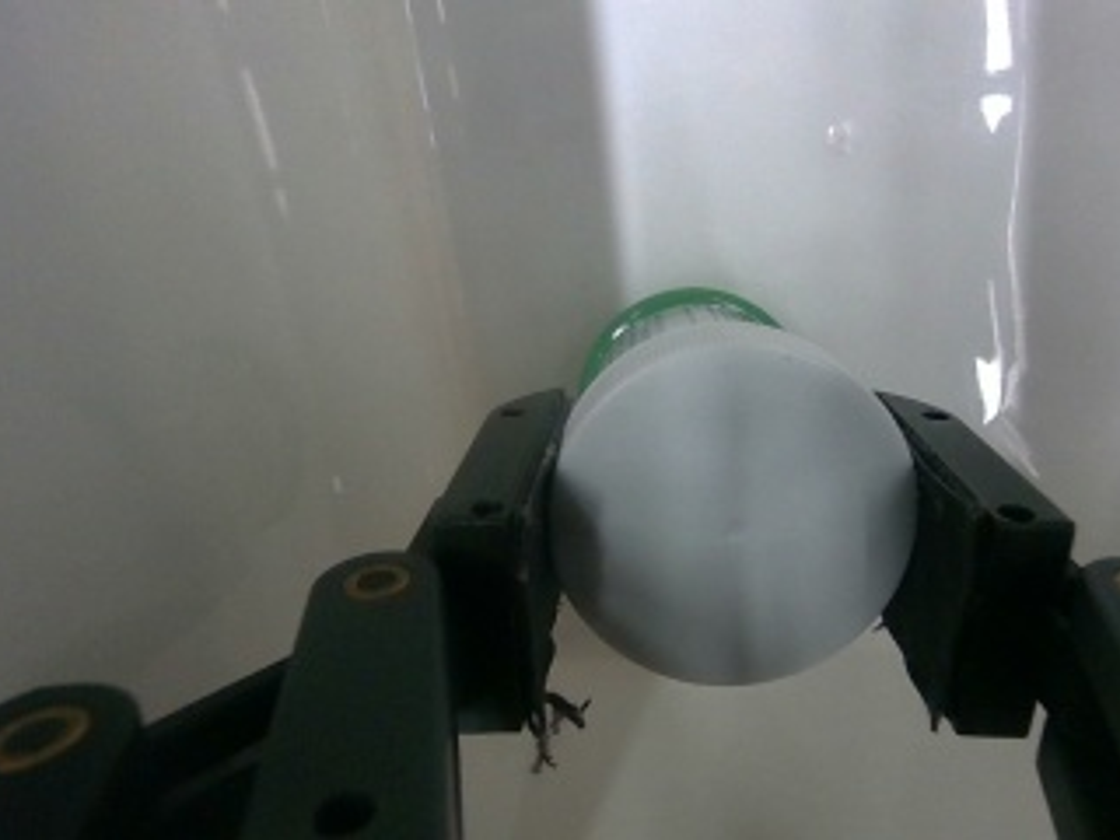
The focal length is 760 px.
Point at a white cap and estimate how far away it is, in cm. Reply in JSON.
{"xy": [736, 495], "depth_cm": 8.3}
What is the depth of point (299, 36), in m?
0.14
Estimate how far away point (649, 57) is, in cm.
13.5
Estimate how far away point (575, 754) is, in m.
0.19
